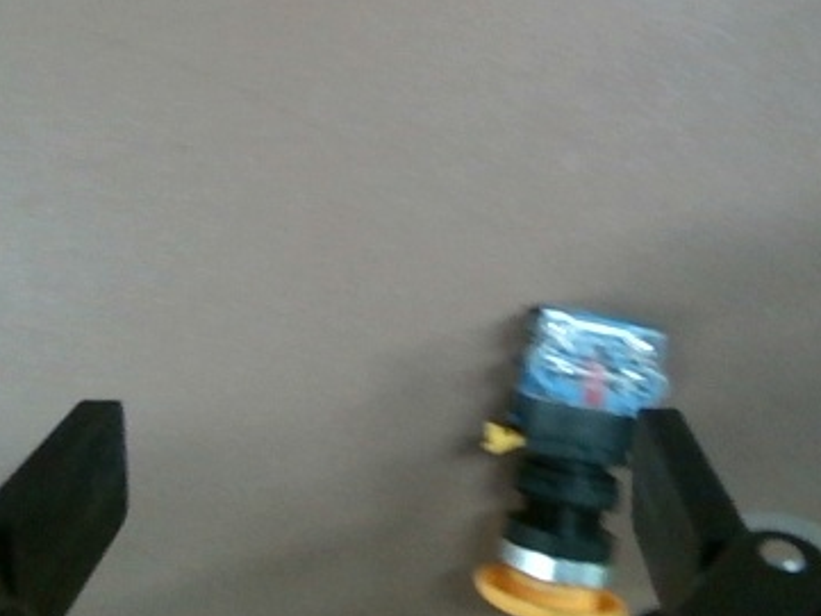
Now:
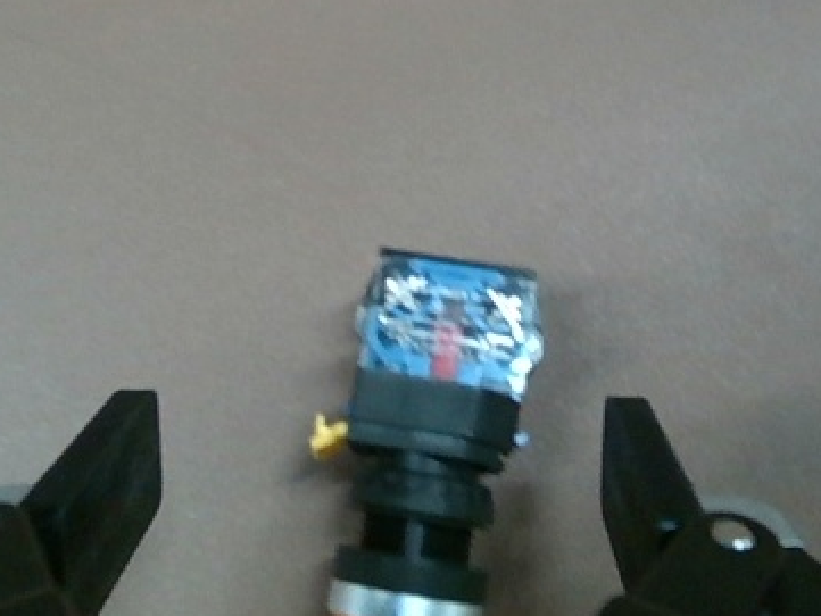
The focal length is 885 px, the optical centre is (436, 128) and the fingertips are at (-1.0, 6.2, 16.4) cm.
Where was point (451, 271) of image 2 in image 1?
[601, 324]
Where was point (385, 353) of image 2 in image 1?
[548, 386]
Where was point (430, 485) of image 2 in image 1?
[579, 482]
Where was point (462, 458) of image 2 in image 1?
[604, 464]
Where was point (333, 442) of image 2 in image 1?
[508, 448]
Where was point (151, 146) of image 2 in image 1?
[337, 181]
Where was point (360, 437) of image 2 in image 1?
[528, 447]
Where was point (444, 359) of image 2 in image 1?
[594, 392]
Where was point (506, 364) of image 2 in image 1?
[639, 397]
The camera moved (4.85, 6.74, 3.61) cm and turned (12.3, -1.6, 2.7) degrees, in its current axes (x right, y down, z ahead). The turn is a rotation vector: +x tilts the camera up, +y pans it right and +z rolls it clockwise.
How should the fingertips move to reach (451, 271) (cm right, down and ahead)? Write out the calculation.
Match in image 1: (601, 324)
Lens distortion: small
Corrected for the turn = (601, 324) rotated by (-12.3, 1.6, -2.7) degrees = (655, 529)
Shift in y = 529 - 271 = 258 px
Pixels from centre = 529 - 128 = 401 px
Depth = (focal length · move down - pixels from centre · move ahead) / shift = (885 · 6.74 - 401 · 3.61) / 258 = (5964.9 - 1447.61) / 258 = 4517.29 / 258 = 17.5 cm
Right of the camera = (x - centre x) · depth / focal length = (451 - 436) · 17.5 / 885 = 0.3 cm
Down from the camera = (y - centre y) · depth / focal length = (271 - 128) · 17.5 / 885 = 2.8 cm
From the fingertips = (right, down, depth) - fingertips = (0.3, 2.8, 17.5) - (-1.0, 6.2, 16.4) = (1.3, -3.4, 1.1) cm
Between the fingers? no
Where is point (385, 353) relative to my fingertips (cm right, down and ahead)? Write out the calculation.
Match in image 1: (548, 386)
Lens distortion: small
Corrected for the turn = (548, 386) rotated by (-12.3, 1.6, -2.7) degrees = (603, 604)
Shift in y = 604 - 353 = 251 px
Pixels from centre = 604 - 128 = 476 px
Depth = (focal length · move down - pixels from centre · move ahead) / shift = (885 · 6.74 - 476 · 3.61) / 251 = (5964.9 - 1718.36) / 251 = 4246.54 / 251 = 16.9 cm
Right of the camera = (x - centre x) · depth / focal length = (385 - 436) · 16.9 / 885 = -1.0 cm
Down from the camera = (y - centre y) · depth / focal length = (353 - 128) · 16.9 / 885 = 4.3 cm
From the fingertips = (right, down, depth) - fingertips = (-1.0, 4.3, 16.9) - (-1.0, 6.2, 16.4) = (0.0, -1.9, 0.5) cm
Between the fingers? no
